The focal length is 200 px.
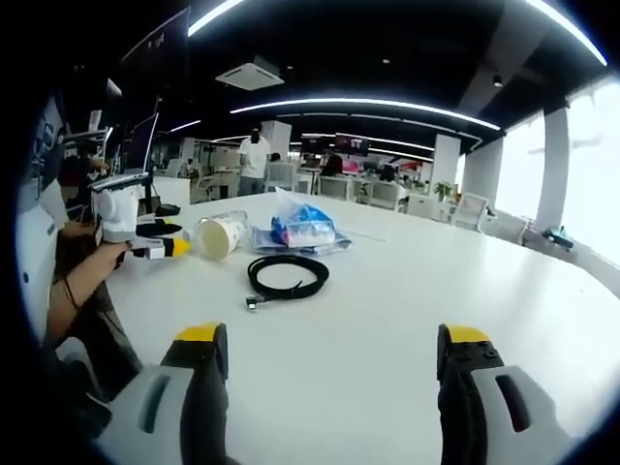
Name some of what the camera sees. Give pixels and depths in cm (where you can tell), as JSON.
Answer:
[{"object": "cup", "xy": [221, 234], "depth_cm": 32.8}, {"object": "tissue pack", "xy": [301, 232], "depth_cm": 39.6}, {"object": "cable", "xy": [286, 279]}]

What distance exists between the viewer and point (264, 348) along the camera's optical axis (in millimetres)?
183

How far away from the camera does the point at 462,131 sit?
4277mm

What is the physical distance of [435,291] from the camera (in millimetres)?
328

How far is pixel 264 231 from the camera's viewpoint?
18.42 inches

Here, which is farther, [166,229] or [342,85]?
[342,85]

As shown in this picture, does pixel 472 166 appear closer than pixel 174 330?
No

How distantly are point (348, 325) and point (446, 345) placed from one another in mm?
169

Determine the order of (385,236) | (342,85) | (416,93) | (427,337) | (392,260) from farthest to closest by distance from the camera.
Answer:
(342,85)
(416,93)
(385,236)
(392,260)
(427,337)

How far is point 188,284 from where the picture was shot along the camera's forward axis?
25.4 centimetres

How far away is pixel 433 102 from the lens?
3.22 metres

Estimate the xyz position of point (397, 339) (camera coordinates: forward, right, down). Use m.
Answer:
(0.213, 0.086, 0.125)

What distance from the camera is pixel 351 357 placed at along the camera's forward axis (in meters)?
0.18

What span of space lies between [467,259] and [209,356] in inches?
25.51

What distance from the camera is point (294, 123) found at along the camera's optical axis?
580.4 cm

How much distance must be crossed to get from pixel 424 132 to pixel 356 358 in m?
6.62

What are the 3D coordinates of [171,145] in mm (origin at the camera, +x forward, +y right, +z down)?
(4334, -4537, -2659)

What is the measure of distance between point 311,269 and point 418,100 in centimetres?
469.4
